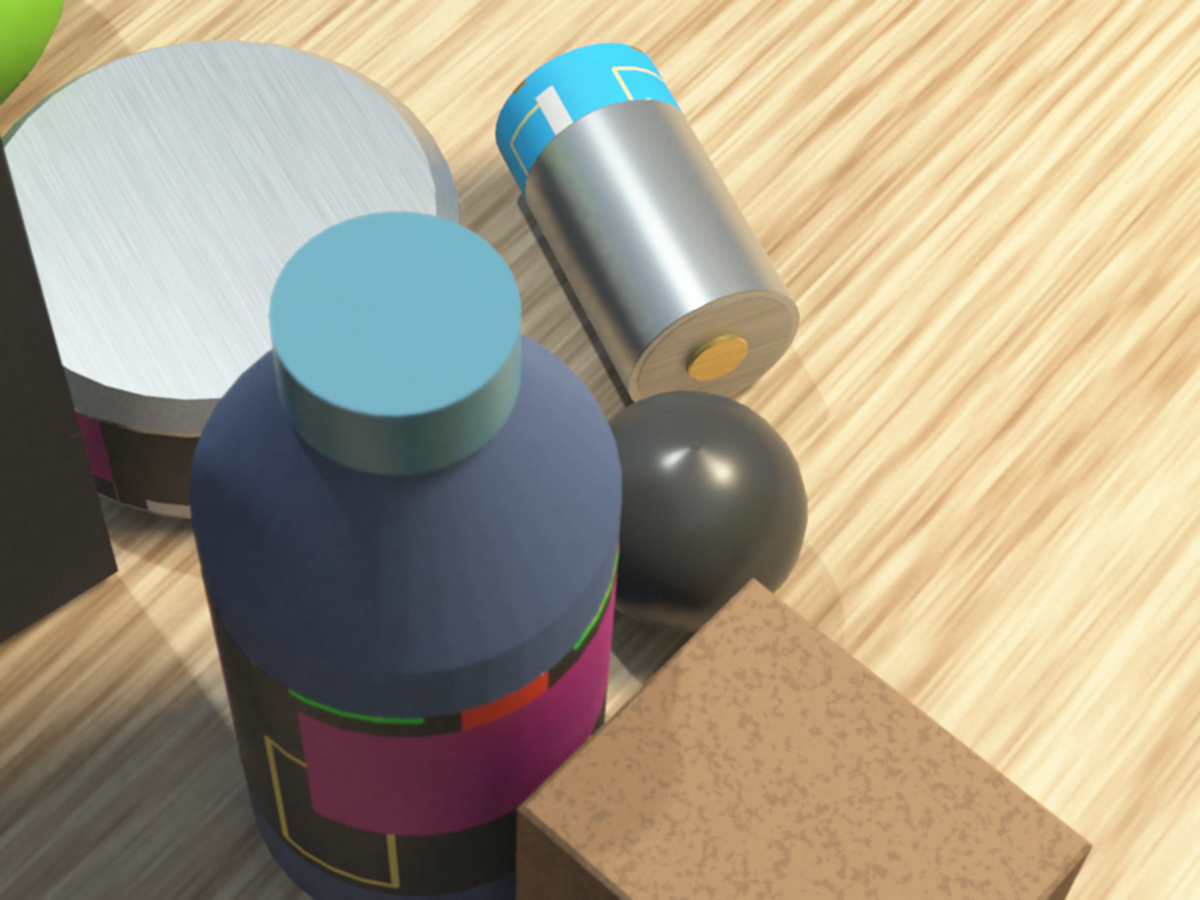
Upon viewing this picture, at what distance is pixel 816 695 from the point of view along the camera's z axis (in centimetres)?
33.5

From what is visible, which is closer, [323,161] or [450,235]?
[450,235]

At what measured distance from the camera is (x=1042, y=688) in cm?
40.4

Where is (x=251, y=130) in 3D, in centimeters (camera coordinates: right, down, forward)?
(-6.1, -5.6, 41.9)

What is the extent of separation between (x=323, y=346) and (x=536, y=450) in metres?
0.03

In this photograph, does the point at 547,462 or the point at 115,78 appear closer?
the point at 547,462

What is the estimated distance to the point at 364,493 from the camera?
293mm

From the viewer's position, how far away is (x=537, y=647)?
311 mm

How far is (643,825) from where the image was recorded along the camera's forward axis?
1.063 ft

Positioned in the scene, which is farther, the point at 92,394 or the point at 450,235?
the point at 92,394

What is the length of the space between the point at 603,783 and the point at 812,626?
0.127ft

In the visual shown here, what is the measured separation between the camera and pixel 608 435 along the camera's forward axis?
32.2 cm

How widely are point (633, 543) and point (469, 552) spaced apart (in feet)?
0.28

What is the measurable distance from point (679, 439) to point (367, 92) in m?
0.09

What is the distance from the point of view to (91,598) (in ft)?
1.34

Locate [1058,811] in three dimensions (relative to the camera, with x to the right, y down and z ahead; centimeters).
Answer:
(7.5, 5.9, 39.2)

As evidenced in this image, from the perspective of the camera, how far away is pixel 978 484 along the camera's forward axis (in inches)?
16.76
